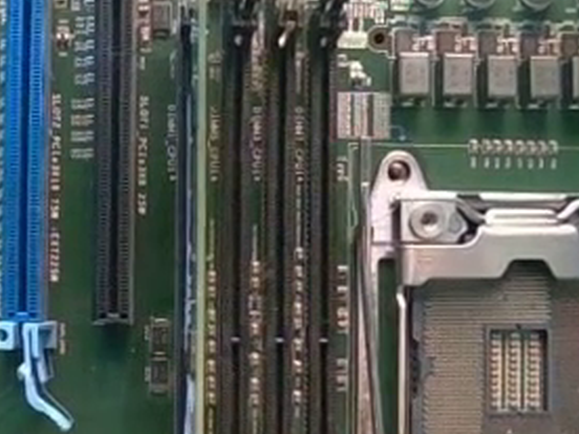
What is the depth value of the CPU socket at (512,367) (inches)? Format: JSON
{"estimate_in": 8.0}
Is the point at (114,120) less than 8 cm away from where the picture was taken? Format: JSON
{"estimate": false}
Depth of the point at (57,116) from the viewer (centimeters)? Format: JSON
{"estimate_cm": 19.5}
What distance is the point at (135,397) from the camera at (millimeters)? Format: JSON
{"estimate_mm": 189}
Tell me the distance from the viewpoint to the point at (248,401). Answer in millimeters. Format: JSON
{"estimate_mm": 190}
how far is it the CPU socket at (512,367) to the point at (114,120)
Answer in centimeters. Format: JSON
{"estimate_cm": 11.1}
